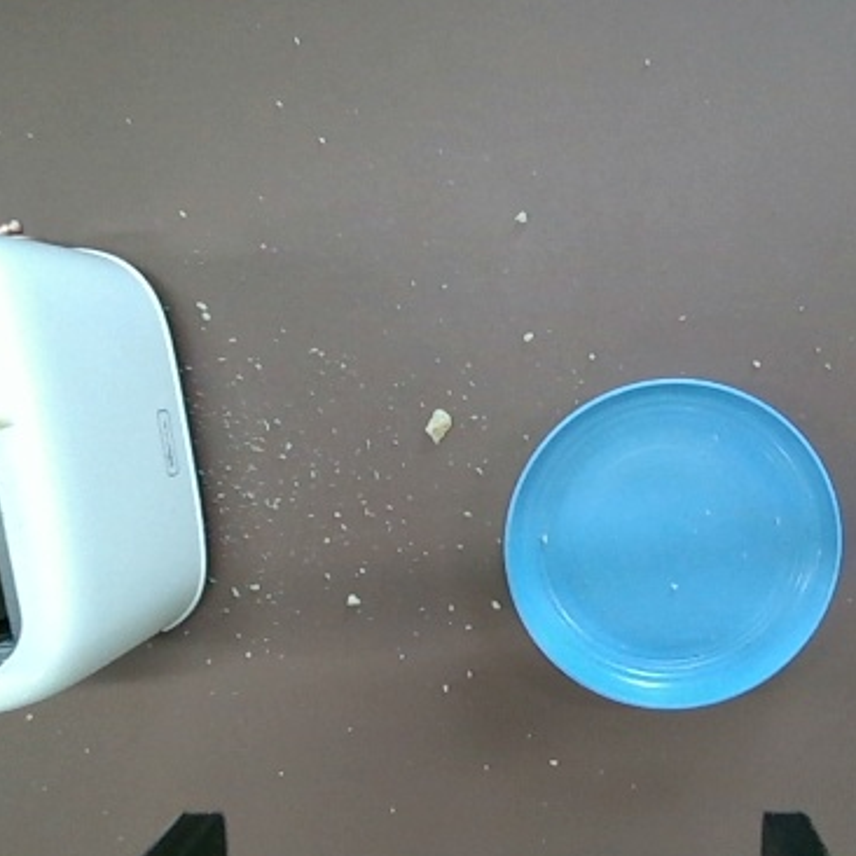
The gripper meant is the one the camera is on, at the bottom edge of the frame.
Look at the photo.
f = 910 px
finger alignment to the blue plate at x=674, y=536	Right 0.082 m, up 0.000 m.
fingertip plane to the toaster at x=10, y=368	0.231 m.
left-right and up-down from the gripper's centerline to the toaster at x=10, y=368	Left 0.224 m, up 0.095 m.
